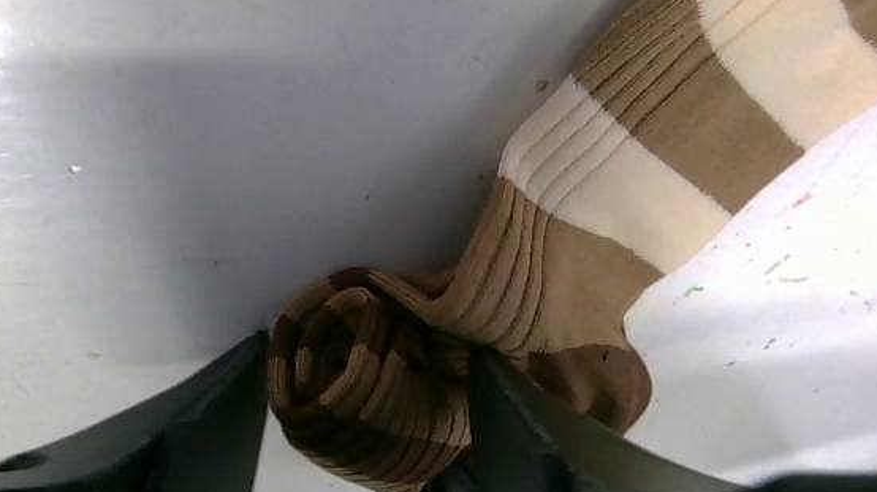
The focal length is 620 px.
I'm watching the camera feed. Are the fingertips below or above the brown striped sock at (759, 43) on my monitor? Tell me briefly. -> In the 2D image, the fingertips are below the brown striped sock at (759, 43).
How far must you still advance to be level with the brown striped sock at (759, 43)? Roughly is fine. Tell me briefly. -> 0.03 m more.
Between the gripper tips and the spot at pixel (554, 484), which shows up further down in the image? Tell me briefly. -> In the image, the spot at pixel (554, 484) appears further down.
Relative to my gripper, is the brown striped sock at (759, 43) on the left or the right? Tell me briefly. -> Should be right.
